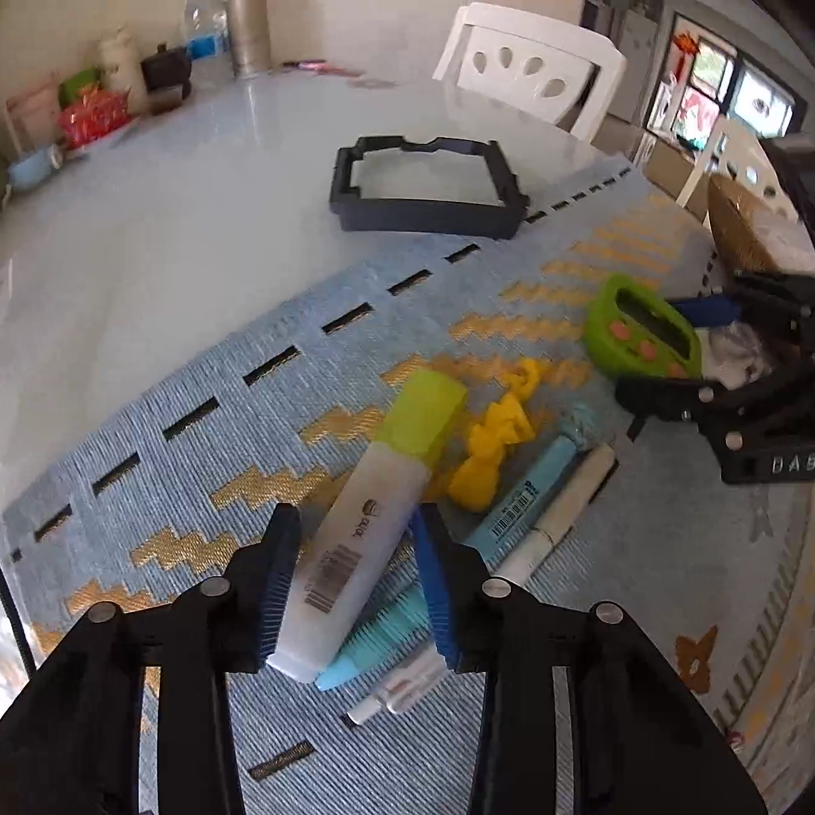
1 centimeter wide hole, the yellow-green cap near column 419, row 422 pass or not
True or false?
False
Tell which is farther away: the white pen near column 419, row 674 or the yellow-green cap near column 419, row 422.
The yellow-green cap
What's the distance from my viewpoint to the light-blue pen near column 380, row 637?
10.1 centimeters
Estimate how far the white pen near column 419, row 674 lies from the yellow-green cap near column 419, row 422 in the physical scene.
8.3 centimeters
